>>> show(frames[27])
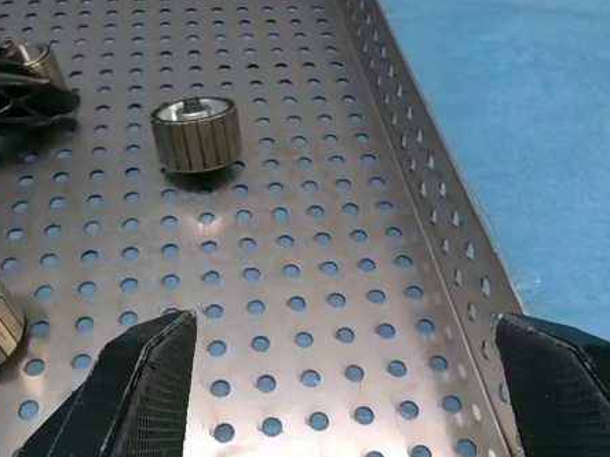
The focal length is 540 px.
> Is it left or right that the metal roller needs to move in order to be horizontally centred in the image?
right
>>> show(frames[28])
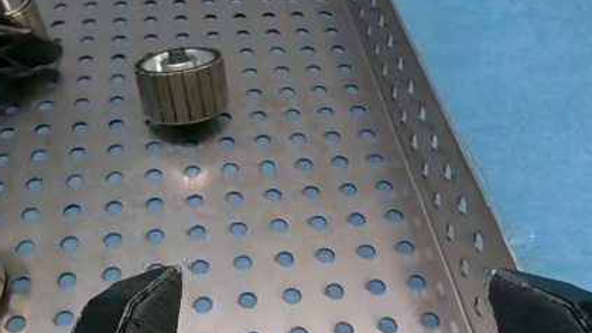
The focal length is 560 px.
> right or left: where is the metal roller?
left
